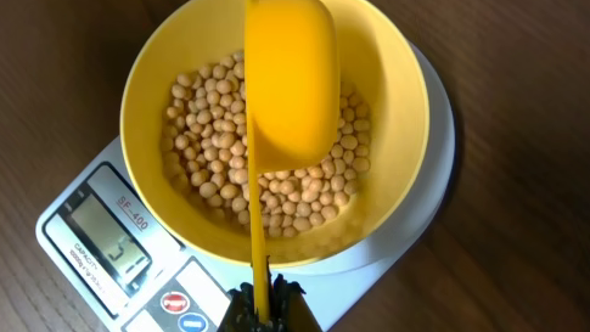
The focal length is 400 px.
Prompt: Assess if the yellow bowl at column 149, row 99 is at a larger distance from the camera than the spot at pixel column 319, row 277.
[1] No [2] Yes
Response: [1]

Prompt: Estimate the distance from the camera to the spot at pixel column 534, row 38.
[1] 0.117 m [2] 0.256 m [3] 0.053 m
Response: [2]

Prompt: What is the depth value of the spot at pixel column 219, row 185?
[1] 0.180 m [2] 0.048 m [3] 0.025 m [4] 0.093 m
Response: [1]

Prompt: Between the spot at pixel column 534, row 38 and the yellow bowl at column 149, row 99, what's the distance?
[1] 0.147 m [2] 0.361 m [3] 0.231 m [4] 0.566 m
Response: [3]

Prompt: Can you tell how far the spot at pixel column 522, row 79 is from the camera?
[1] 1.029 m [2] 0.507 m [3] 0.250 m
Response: [3]

